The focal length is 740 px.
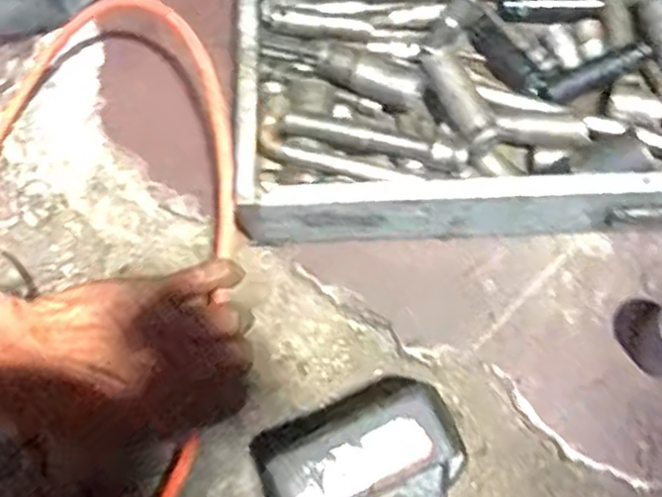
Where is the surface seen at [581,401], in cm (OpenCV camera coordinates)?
(16.6, 10.0, 48.7)

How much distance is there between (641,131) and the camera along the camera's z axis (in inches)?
20.06

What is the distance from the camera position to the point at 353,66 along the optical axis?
0.52 metres

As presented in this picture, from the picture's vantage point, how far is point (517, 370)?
496mm

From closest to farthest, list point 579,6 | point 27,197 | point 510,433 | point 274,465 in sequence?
point 274,465
point 510,433
point 579,6
point 27,197

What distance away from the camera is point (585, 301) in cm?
50.3

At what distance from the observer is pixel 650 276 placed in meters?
0.50

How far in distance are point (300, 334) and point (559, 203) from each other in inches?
7.84

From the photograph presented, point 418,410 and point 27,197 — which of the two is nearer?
point 418,410

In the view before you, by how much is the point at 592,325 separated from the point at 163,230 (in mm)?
315

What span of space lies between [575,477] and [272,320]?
0.739 feet

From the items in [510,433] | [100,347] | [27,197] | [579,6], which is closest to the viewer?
[100,347]

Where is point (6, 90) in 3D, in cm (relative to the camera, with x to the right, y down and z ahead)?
(-25.4, -12.6, 58.9)

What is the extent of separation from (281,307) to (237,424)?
0.271 ft

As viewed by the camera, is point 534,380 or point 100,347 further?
point 534,380

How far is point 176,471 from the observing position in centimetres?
47.9

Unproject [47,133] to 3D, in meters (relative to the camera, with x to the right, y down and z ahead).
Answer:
(-0.227, -0.094, 0.603)

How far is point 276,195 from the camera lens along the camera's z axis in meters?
0.47

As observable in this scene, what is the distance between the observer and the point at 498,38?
54.5cm

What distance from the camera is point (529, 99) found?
0.53 meters

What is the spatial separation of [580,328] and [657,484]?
4.15 inches

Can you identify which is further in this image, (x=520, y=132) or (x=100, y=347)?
(x=520, y=132)

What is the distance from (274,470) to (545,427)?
179 mm
